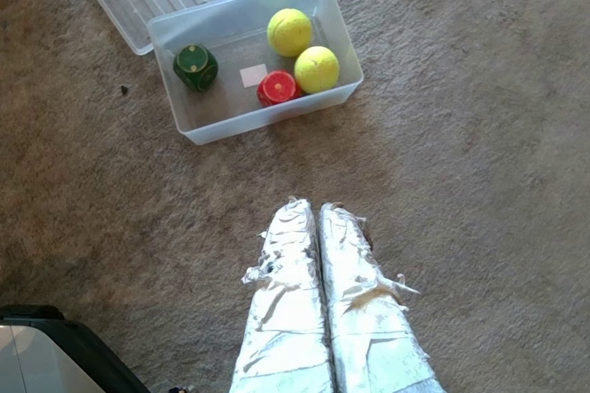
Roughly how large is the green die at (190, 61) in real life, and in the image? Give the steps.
Physical span: about 6.3 cm
Opposite edges: (180, 49), (211, 83)
Apparent span = sqrt((211 - 180)^2 + (83 - 49)^2) = 46 px
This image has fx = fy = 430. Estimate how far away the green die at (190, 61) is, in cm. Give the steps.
Depth = focal length * physical span / apparent span = 430 * 6.3 / 46 = 58.9 cm
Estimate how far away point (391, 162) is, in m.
0.65
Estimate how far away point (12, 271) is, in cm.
62.8
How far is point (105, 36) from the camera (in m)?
0.67
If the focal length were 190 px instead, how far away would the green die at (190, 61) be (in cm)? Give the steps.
Depth = focal length * physical span / apparent span = 190 * 6.3 / 46 = 26.0 cm
